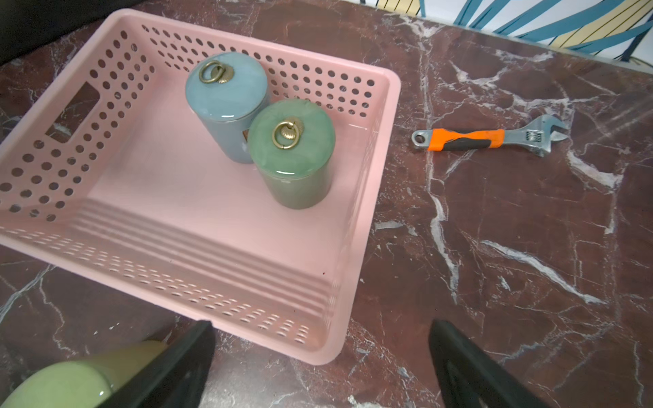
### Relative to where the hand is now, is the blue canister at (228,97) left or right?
left

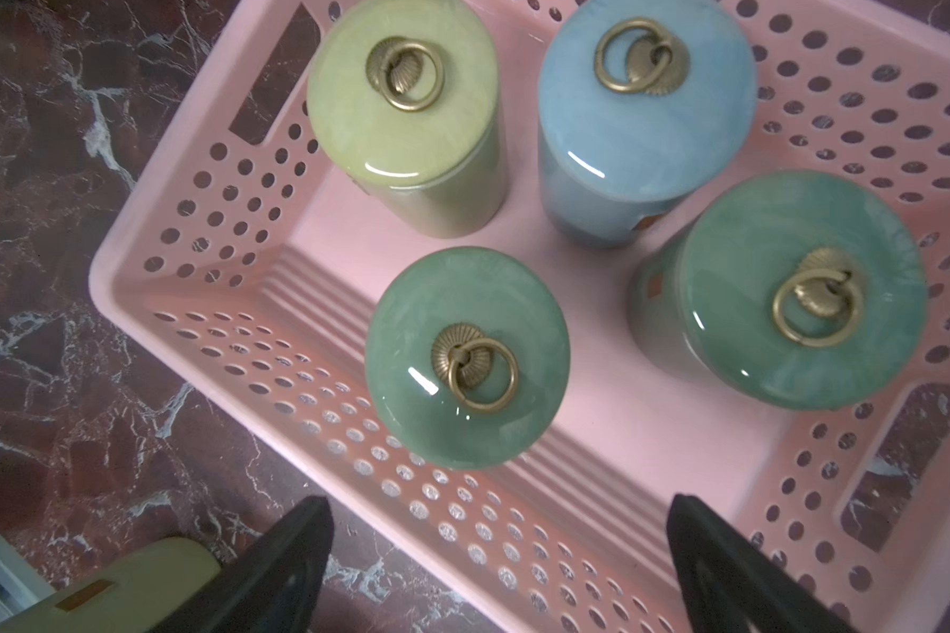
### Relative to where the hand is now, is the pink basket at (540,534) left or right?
right

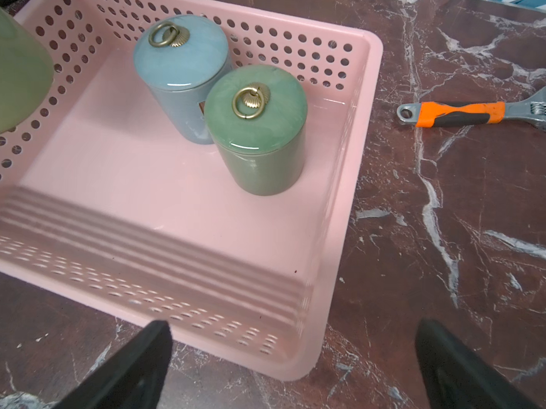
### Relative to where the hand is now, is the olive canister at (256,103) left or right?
left

